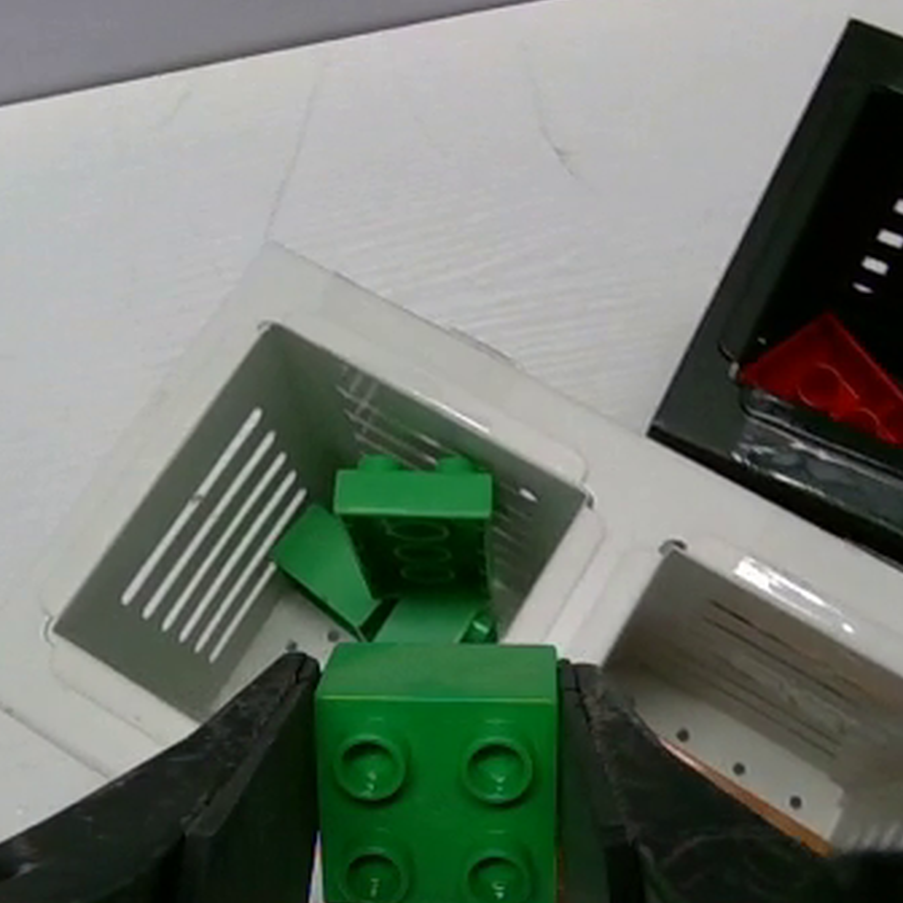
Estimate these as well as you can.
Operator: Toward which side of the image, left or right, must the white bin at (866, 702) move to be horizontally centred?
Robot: Left.
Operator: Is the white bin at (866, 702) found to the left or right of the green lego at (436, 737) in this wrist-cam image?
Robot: Right.
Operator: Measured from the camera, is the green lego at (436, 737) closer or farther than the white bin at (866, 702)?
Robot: Closer.
